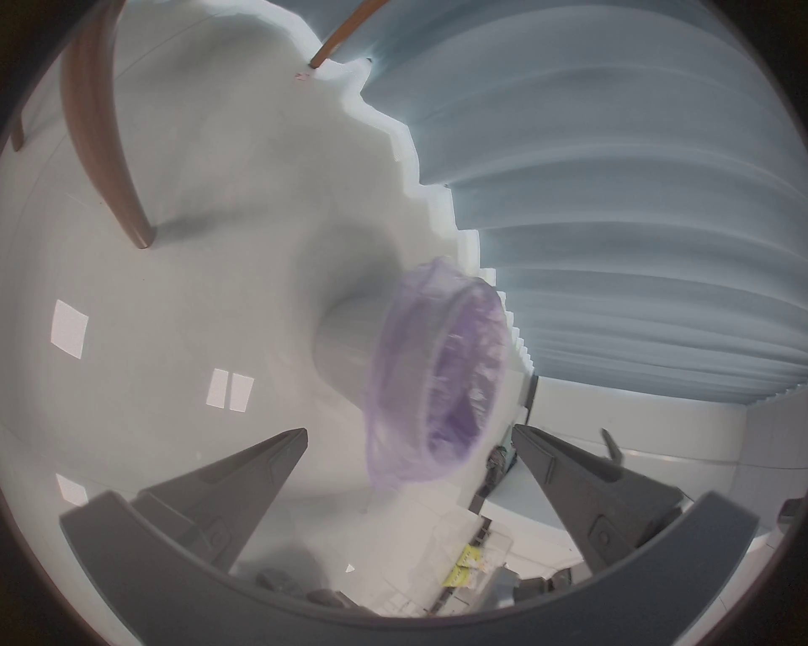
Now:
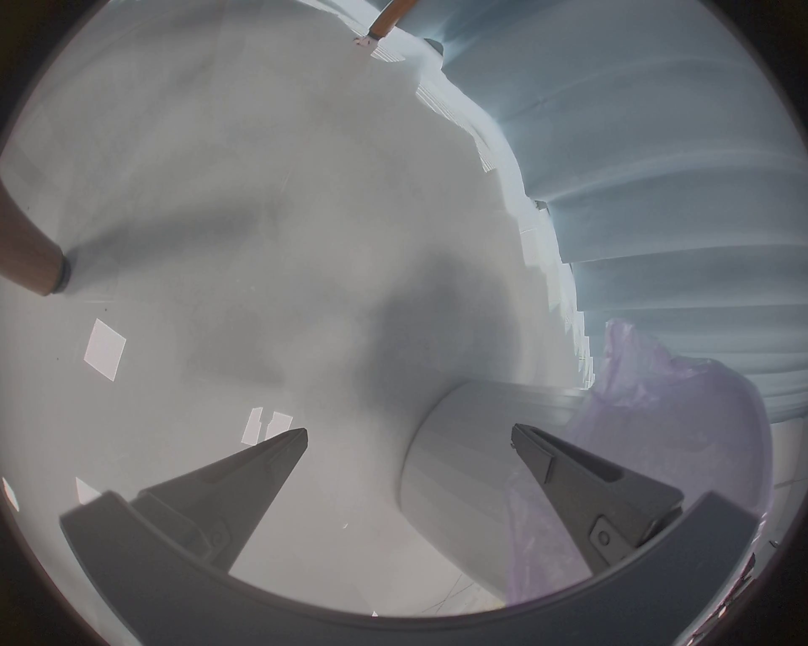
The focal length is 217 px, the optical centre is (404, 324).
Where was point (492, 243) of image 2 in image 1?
[387, 217]
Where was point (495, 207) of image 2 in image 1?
[394, 192]
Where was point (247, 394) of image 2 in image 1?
[245, 291]
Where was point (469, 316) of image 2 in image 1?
[363, 262]
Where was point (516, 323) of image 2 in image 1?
[407, 270]
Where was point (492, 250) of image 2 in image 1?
[386, 222]
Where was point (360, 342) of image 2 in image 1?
[295, 270]
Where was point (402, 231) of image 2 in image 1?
[319, 215]
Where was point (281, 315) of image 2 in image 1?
[260, 257]
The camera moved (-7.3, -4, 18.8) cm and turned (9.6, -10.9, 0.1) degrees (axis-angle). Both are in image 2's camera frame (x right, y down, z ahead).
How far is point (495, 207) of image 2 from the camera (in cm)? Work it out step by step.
Match in image 1: (394, 192)
Lens distortion: too large to triangulate
Depth by eye ≈ 29.0 cm
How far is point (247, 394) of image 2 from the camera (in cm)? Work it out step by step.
Match in image 1: (245, 291)
Lens distortion: too large to triangulate
Depth by eye ≈ 10.8 cm
